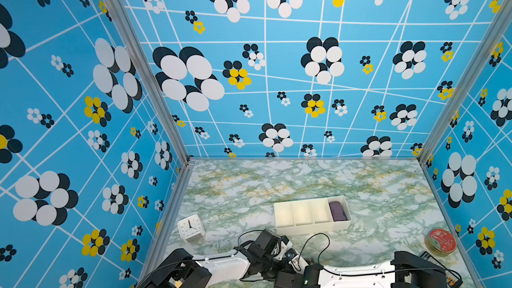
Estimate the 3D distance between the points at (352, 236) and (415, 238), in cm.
24.2
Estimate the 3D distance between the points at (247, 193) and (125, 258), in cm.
49.7
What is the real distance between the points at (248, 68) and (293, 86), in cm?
18.2
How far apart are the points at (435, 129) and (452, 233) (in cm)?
45.4
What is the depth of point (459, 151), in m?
1.003
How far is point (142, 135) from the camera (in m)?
0.917
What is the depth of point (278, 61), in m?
0.911
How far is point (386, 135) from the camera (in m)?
1.165
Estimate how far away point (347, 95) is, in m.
1.008
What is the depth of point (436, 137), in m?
1.135
